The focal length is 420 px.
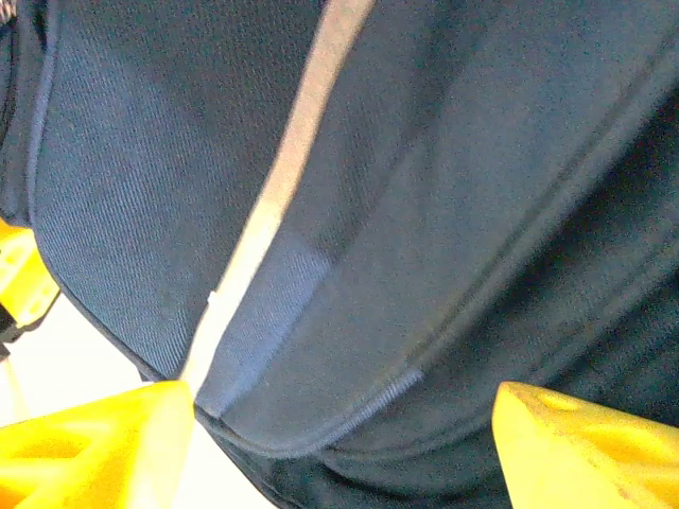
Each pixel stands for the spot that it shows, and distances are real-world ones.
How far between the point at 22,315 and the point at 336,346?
0.717 ft

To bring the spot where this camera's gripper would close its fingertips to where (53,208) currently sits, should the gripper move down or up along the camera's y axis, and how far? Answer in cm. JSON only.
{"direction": "up", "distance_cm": 5.3}

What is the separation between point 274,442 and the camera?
156 mm

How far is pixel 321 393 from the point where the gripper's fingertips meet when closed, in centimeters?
4.5

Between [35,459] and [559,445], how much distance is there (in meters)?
0.08

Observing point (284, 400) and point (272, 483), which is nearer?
point (284, 400)

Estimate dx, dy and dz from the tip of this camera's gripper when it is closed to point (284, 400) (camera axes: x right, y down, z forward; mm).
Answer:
(-20, 18, 54)

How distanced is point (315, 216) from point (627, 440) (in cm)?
8.6

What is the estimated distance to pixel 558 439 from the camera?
0.221 ft

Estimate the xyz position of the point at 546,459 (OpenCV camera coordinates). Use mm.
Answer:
(36, 36, 71)

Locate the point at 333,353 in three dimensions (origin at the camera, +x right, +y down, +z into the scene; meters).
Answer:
(-0.001, 0.032, 0.130)

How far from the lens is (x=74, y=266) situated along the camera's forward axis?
0.584ft

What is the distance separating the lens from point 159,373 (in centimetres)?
17.3

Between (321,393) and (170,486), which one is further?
(321,393)

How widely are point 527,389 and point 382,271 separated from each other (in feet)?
0.15

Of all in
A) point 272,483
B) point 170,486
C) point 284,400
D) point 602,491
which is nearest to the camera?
point 602,491

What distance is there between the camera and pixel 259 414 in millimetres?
158

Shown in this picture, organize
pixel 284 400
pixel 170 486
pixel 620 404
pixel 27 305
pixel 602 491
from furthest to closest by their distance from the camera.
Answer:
pixel 27 305, pixel 284 400, pixel 620 404, pixel 170 486, pixel 602 491

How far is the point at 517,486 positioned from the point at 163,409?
7.2cm

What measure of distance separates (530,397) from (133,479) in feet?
0.24

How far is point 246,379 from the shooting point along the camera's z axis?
6.15 inches

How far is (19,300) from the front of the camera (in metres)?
0.24

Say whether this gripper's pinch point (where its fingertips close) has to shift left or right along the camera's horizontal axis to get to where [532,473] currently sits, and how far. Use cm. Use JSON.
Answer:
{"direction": "right", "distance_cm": 3.5}

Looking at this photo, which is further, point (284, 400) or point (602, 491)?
point (284, 400)

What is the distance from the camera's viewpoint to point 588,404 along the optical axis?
76mm

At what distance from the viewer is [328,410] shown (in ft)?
0.45

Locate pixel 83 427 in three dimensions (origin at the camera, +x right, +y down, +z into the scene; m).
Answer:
(-0.044, 0.030, 0.072)
